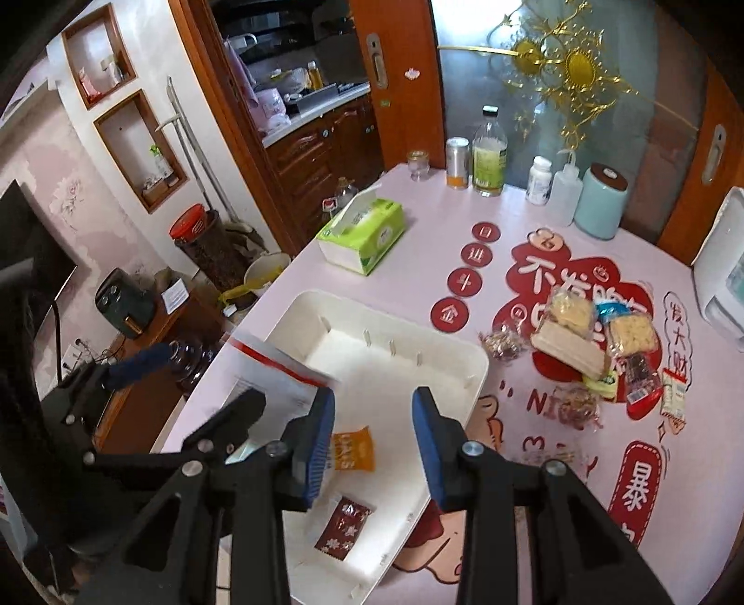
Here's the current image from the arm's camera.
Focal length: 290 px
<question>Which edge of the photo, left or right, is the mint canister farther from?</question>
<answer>left</answer>
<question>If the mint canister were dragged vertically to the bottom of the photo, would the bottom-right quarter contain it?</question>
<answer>yes</answer>
